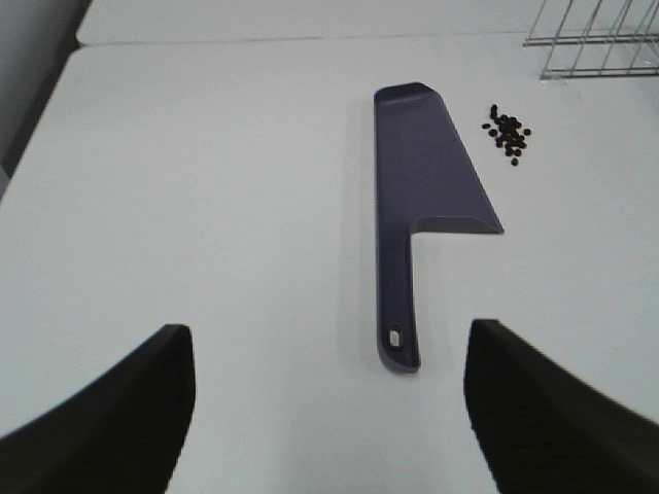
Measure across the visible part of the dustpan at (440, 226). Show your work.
Physical size ~ 10.8 cm
Edge pixels: (376, 228), (501, 226)
Apparent size = sqrt((501 - 376)**2 + (228 - 226)**2) = 125 px
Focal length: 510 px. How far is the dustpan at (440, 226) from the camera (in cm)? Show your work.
Distance from the camera = focal length * physical size / apparent size = 510 * 10.8 / 125 = 44.1 cm
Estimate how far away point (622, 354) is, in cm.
37.6
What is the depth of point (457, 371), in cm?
36.7
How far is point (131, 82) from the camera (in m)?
0.567
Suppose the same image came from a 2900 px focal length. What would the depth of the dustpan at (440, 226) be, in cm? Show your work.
Distance from the camera = focal length * physical size / apparent size = 2900 * 10.8 / 125 = 250.6 cm
